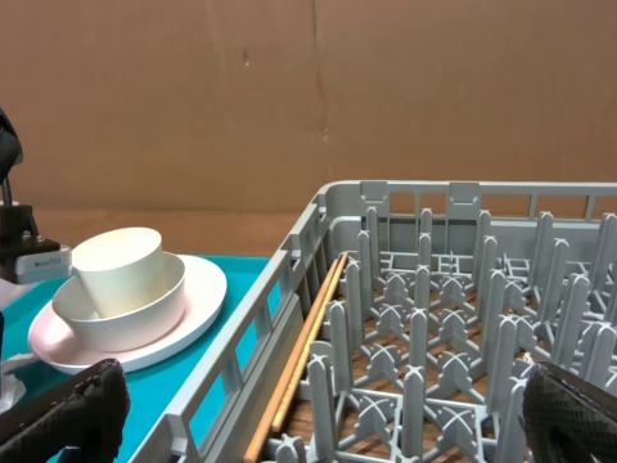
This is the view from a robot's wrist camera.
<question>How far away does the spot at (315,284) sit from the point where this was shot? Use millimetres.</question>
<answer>The depth is 407 millimetres.</answer>
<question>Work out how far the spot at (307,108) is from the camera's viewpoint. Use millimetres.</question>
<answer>584 millimetres or so.</answer>
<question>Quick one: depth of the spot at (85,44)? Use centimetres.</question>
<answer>Estimated at 62.8 centimetres.</answer>
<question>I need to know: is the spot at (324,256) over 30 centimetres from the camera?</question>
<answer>Yes</answer>
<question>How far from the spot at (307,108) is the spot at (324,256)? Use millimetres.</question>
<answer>approx 242 millimetres</answer>
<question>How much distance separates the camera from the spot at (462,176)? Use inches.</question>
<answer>About 22.5 inches.</answer>
